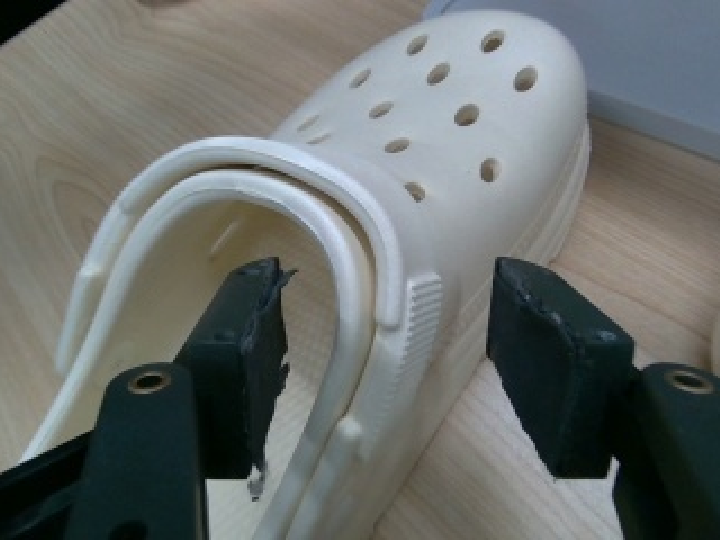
Input: Need depth of point (214, 358) from the camera. No need to be exact.
Output: 0.07 m
Input: Q: distance between point (534, 41) and point (538, 235)? No need to be exact.
Output: 0.06 m
Input: Is point (534, 41) at less than 0.06 m from the camera?
Output: nope
Input: Give me the direct distance from point (709, 201) to point (460, 410). No need to be exact.
Output: 0.12 m
Input: Who is nearer to the camera, point (628, 163) or point (516, 88)?
Output: point (516, 88)
Input: Between point (214, 358) and point (628, 163), what's the distance? No need to be exact.
Output: 0.19 m
Input: Give the depth of point (709, 201) relative to the camera. No need to be exact.
Output: 0.18 m
